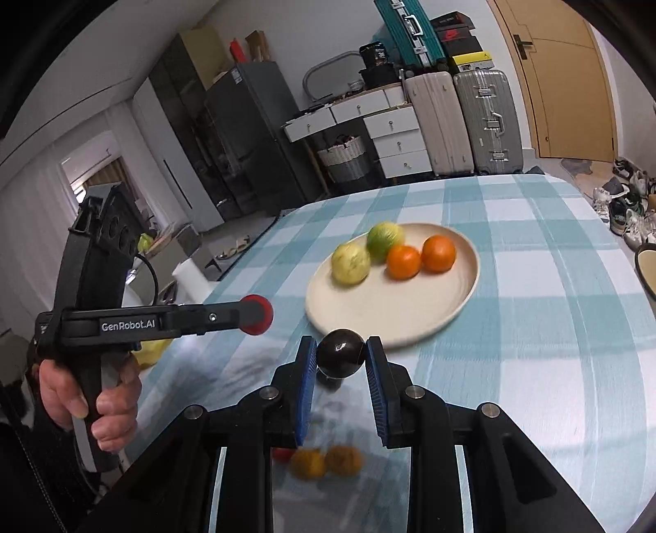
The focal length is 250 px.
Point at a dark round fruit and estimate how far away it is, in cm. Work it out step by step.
Location: (340, 352)
Opposite edges: (322, 372), (359, 335)
Apparent span = sqrt((359 - 322)^2 + (372 - 335)^2) = 52 px
Real span ≈ 2.8 cm
Distance from the camera = focal length * real span / apparent span = 250 * 2.8 / 52 = 13.5 cm
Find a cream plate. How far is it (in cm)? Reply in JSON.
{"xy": [399, 311], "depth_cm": 25.7}
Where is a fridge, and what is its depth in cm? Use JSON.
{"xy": [251, 102], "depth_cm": 160.5}
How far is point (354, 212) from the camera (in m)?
0.486
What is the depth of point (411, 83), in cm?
124.7
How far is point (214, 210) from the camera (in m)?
2.886
